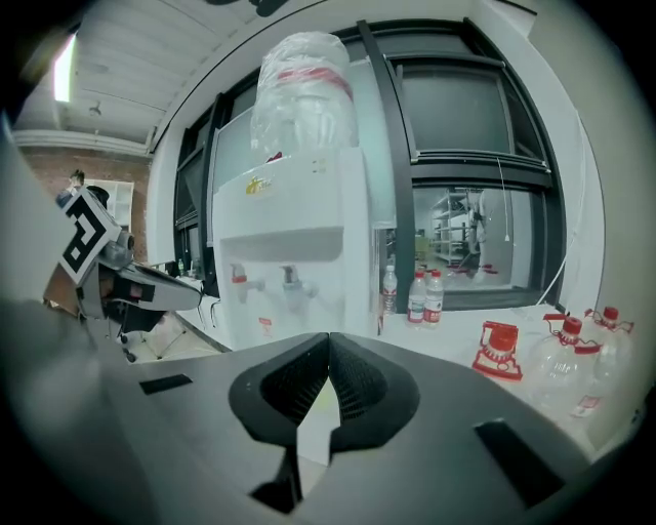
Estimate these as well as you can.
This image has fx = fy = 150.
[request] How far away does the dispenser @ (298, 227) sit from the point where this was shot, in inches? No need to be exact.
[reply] 8 inches
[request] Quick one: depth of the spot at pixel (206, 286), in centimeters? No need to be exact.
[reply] 100 centimeters
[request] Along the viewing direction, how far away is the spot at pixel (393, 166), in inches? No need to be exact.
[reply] 25 inches
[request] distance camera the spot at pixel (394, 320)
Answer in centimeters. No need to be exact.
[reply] 63 centimeters
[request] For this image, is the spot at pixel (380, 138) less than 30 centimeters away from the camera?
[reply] No
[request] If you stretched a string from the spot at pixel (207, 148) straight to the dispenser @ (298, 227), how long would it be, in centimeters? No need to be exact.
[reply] 198 centimeters
